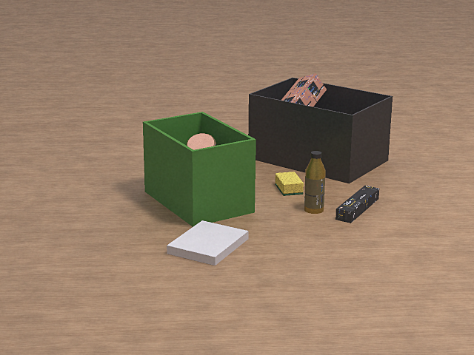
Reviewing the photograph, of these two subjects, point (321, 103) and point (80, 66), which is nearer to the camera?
point (321, 103)

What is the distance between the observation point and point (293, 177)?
2822mm

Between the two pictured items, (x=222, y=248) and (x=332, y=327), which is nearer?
(x=332, y=327)

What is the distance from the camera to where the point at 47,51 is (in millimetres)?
4462

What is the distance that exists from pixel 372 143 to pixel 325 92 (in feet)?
0.95

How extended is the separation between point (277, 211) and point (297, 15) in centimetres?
282.6

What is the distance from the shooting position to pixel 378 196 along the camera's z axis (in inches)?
108.60

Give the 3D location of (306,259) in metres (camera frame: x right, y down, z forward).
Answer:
(0.176, 0.208, 2.385)

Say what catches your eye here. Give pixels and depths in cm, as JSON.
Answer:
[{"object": "bottle", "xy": [315, 184], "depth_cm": 262.6}]

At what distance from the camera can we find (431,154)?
10.270ft

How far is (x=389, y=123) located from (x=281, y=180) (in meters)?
0.47

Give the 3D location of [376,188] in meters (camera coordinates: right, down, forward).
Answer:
(0.409, 0.034, 2.745)

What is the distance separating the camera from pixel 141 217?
2.63 meters

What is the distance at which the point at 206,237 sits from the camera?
244.6 centimetres

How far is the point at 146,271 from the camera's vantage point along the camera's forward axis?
7.599 ft

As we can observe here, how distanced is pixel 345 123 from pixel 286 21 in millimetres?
2427

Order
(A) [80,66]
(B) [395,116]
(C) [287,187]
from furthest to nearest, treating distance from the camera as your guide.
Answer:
(A) [80,66] > (B) [395,116] > (C) [287,187]

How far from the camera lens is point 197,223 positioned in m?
2.57
